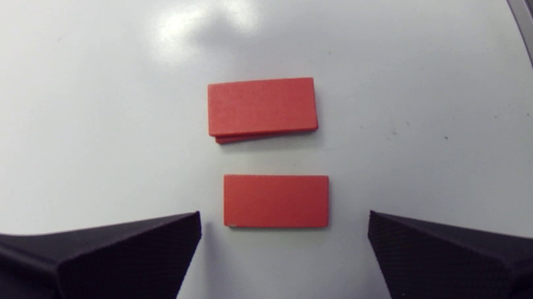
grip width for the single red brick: 2.1 cm
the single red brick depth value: 11.7 cm
